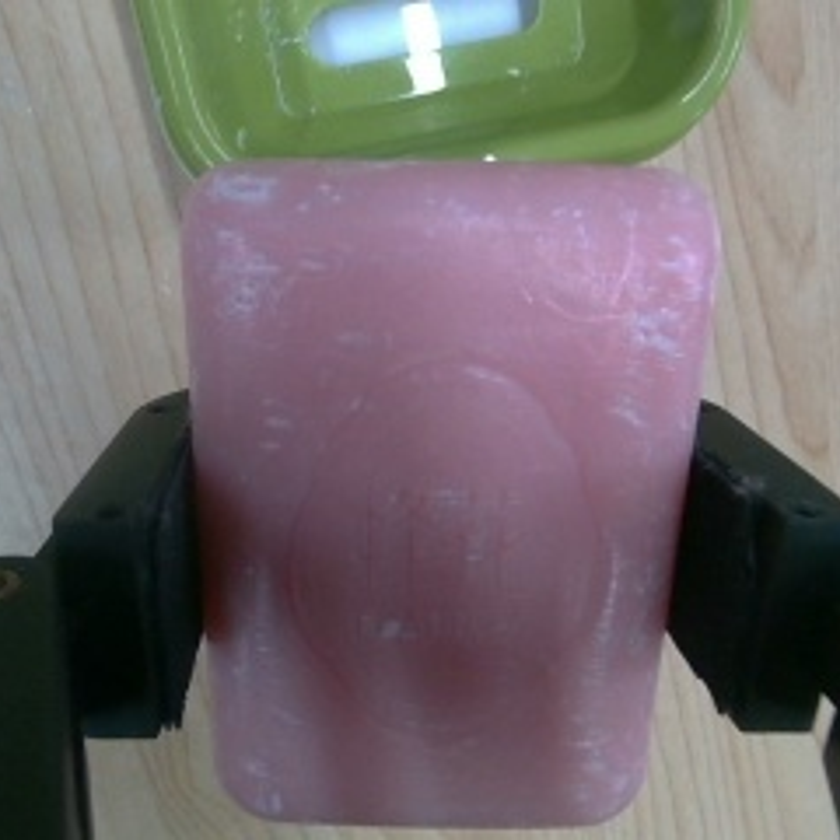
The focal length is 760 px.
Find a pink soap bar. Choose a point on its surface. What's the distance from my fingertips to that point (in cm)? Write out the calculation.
Where the fingertips would meet: pixel (440, 463), depth ≈ 11.2 cm
Pink soap bar: pixel (446, 309), depth ≈ 6.9 cm
Forward = object depth − fingertip depth = 6.9 − 11.2 = -4.3 cm
Right of the fingertips ≈ -0.3 cm
Down from the fingertips ≈ -1.6 cm
Total distance = √(forward² + right² + down²) = √((-4.3)² + (-0.3)² + (-1.6)²) = 4.6 cm
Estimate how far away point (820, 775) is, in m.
0.198
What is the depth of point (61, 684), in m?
0.056
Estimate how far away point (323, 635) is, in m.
0.078
